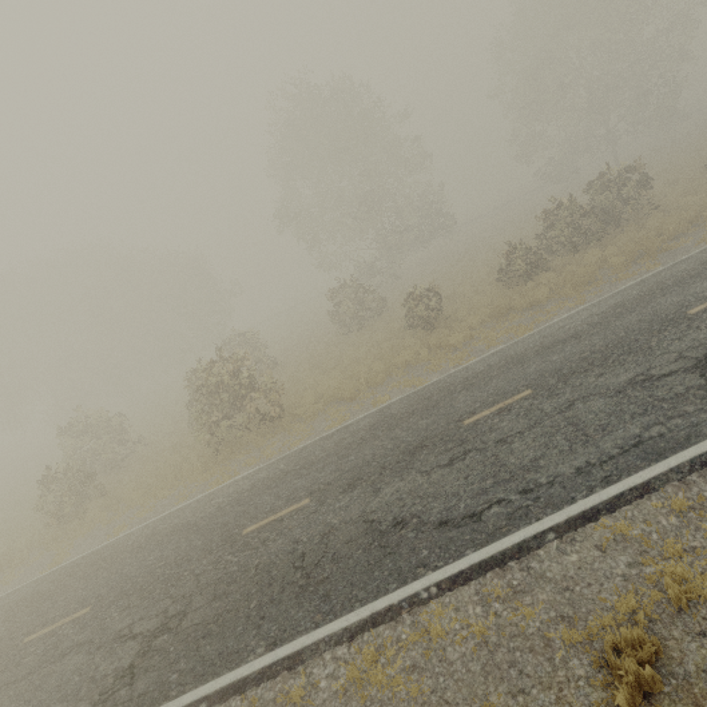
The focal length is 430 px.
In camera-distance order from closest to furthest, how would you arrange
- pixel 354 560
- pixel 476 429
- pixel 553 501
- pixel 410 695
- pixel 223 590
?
pixel 410 695
pixel 553 501
pixel 354 560
pixel 223 590
pixel 476 429

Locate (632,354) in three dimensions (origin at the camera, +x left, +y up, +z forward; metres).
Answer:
(-6.18, 0.00, 9.69)

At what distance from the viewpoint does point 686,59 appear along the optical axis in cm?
3141

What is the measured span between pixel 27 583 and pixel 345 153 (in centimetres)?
3098

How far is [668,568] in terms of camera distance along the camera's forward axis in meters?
5.42

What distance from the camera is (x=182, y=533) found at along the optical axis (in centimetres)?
1181

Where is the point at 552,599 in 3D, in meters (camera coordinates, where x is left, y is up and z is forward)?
(-2.59, -3.19, 5.87)

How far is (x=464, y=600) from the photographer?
6398mm

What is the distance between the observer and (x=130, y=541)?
13.0 metres

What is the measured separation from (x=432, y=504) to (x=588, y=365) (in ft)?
16.7

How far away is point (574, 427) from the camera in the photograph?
8414 millimetres

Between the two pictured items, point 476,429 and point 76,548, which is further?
point 76,548

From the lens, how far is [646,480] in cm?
670

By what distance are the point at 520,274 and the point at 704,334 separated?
10771 millimetres

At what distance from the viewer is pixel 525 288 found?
17854 mm

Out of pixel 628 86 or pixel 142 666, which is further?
pixel 628 86

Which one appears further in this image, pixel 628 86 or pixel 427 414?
pixel 628 86

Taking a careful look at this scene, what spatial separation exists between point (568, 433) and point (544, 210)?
13827 millimetres

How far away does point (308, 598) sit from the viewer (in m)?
7.58

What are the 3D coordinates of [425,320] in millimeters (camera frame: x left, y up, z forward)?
(-3166, 1521, 18961)

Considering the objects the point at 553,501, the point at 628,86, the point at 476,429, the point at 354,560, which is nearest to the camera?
the point at 553,501
